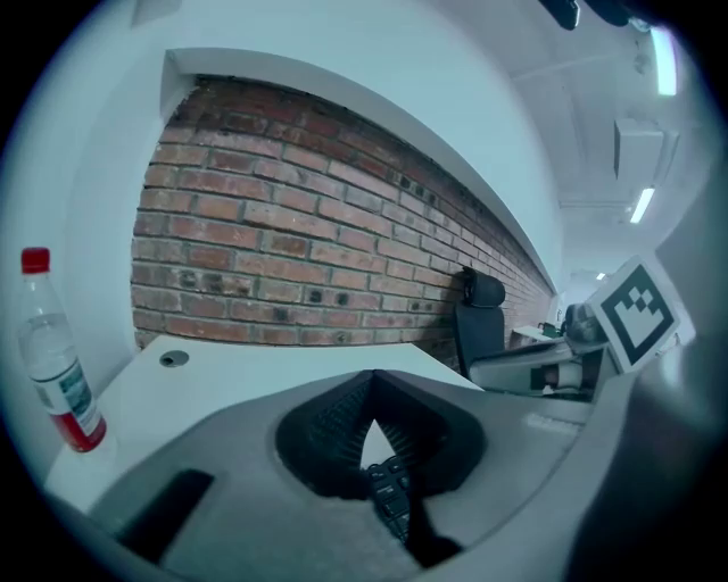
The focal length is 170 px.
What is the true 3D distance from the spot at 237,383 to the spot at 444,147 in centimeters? Just about 79.5 centimetres.
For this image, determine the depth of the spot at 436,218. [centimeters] About 60.8 centimetres from the camera.
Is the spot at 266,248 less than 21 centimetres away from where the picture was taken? no
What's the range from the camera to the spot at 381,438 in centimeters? It's about 22.3 centimetres away.
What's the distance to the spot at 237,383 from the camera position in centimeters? Its depth is about 25.3 centimetres.
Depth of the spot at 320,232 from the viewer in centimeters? Somewhere near 42.6 centimetres.
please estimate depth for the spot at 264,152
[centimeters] I'd say 31.7 centimetres.
